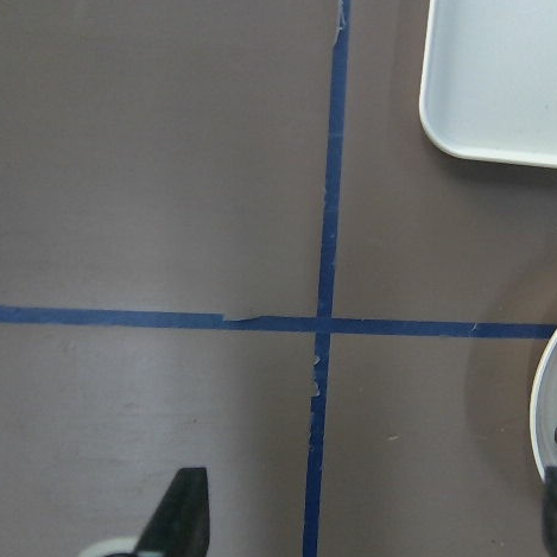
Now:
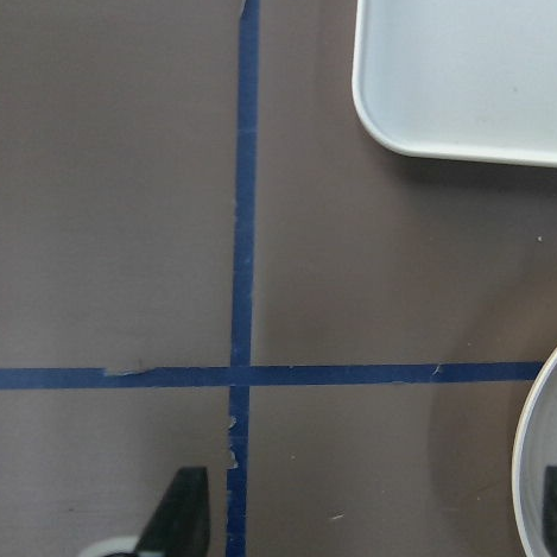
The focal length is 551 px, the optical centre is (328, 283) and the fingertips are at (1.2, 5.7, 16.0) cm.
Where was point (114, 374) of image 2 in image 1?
[231, 319]
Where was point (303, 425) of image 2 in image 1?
[370, 365]
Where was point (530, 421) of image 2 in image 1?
[545, 371]
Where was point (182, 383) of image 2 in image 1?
[280, 328]
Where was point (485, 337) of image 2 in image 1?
[513, 304]
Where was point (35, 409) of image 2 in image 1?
[171, 343]
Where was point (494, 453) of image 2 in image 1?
[516, 395]
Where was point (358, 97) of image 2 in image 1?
[423, 111]
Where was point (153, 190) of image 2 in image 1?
[263, 180]
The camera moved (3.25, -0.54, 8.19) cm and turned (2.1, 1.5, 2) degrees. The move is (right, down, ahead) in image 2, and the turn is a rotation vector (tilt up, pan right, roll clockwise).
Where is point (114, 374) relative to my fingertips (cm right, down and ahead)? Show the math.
In image 1: (231, 319)
Lens distortion: small
Without the rotation = (231, 319) rotated by (-2.1, -1.5, -2) degrees = (217, 343)
Shift in x = 217 − 114 = 103 px
Pixels from centre = 217 − 328 = -111 px
Depth = (focal length × move right − pixels from centre × move ahead) / shift = (551 × 3.25 − (-111) × 8.19) / 103 = (1790.75 − (-909.09)) / 103 = 2699.84 / 103 = 26.2 cm
Right of the camera = (x − centre x) × depth / focal length = (114 − 328) × 26.2 / 551 = -10.2 cm
Down from the camera = (y − centre y) × depth / focal length = (374 − 283) × 26.2 / 551 = 4.3 cm
From the fingertips = (right, down, depth) − fingertips = (-10.2, 4.3, 26.2) − (1.2, 5.7, 16.0) = (-11.4, -1.4, 10.2) cm
Between the fingers? no
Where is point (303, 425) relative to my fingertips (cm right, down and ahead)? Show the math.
In image 1: (370, 365)
Lens distortion: small
Without the rotation = (370, 365) rotated by (-2.1, -1.5, -2) degrees = (359, 384)
Shift in x = 359 − 303 = 56 px
Pixels from centre = 359 − 328 = 31 px
Depth = (focal length × move right − pixels from centre × move ahead) / shift = (551 × 3.25 − 31 × 8.19) / 56 = (1790.75 − 253.89) / 56 = 1536.86 / 56 = 27.4 cm
Right of the camera = (x − centre x) × depth / focal length = (303 − 328) × 27.4 / 551 = -1.2 cm
Down from the camera = (y − centre y) × depth / focal length = (425 − 283) × 27.4 / 551 = 7.1 cm
From the fingertips = (right, down, depth) − fingertips = (-1.2, 7.1, 27.4) − (1.2, 5.7, 16.0) = (-2.4, 1.4, 11.4) cm
Between the fingers? no
